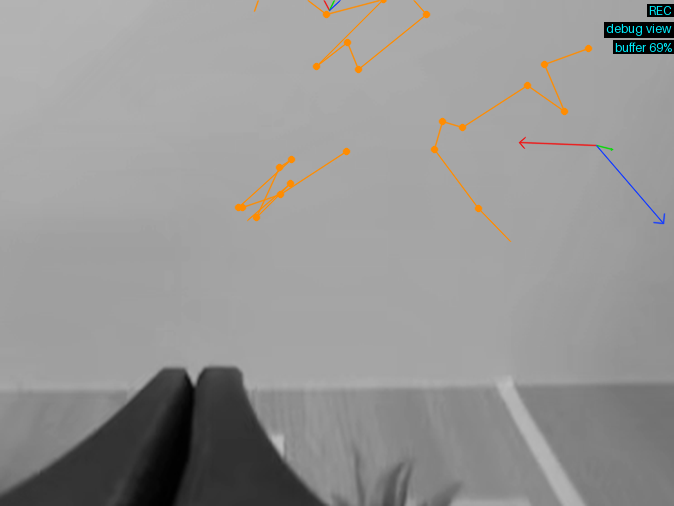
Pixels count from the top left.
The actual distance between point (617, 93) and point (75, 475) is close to 17.1 in.
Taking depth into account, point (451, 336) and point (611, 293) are 4.4 in apart.
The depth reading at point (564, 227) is 18.8 in.
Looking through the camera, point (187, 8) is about 15.8 in away.
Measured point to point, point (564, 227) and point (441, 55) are 5.7 in apart.
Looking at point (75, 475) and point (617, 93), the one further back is point (617, 93).
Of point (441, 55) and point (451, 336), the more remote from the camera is point (451, 336).
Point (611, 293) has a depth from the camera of 19.6 in.
